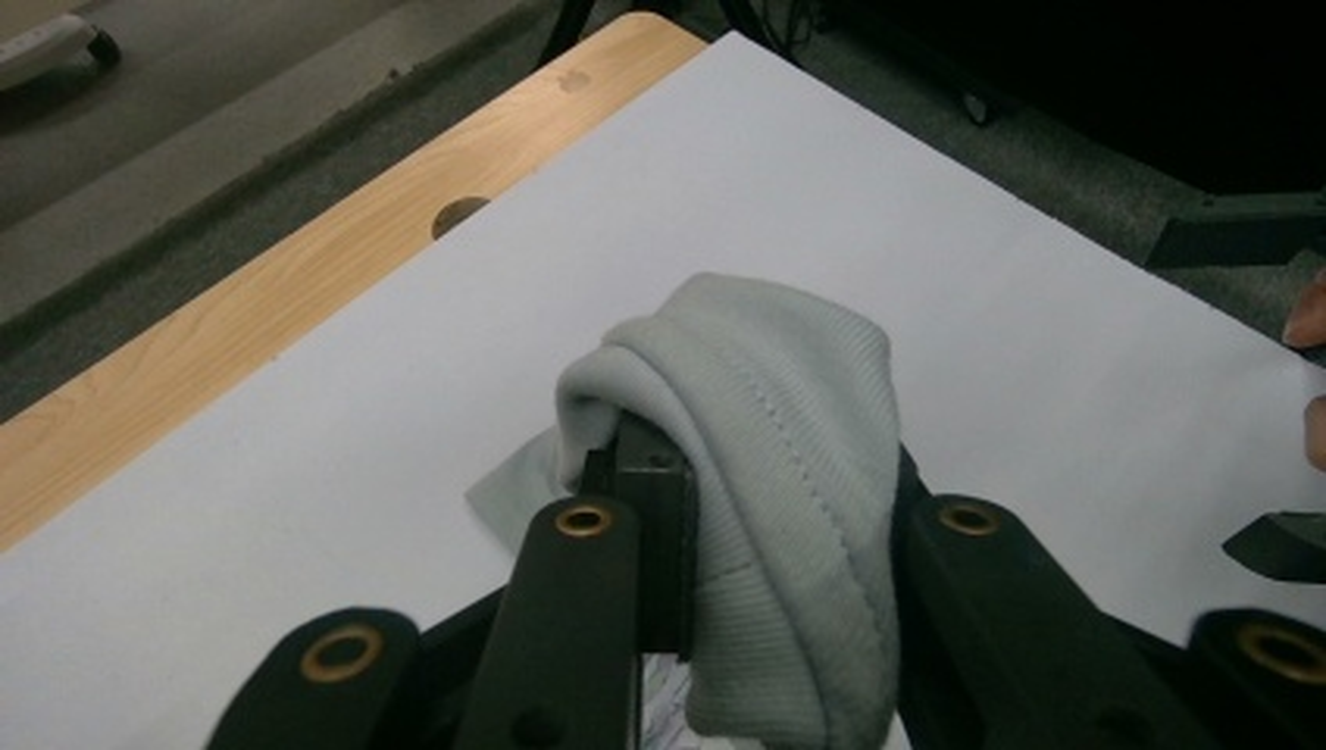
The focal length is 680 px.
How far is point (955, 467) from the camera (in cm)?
35.0
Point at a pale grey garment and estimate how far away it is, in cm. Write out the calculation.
Location: (749, 367)
Edge pixels: (602, 344), (896, 638)
Span in the image = √((896 − 602)² + (638 − 344)²) = 416 px
Actual span ≈ 5.0 cm
Depth = focal length × actual span ÷ span in the image = 680 × 5.0 ÷ 416 = 8.2 cm
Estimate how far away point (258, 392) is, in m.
0.382
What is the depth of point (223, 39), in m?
1.449
